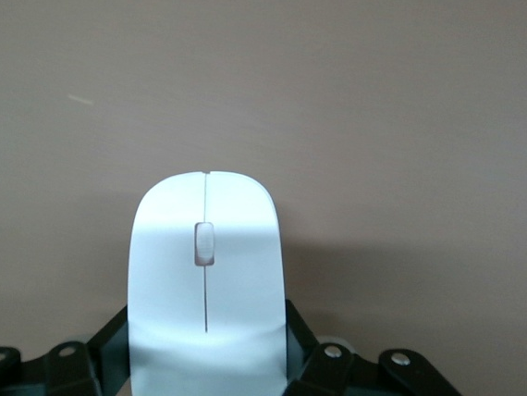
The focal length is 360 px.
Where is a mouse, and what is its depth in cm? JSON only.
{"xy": [207, 319], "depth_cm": 12.9}
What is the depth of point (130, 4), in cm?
21.6
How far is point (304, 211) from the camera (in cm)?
20.7
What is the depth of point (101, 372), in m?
0.103
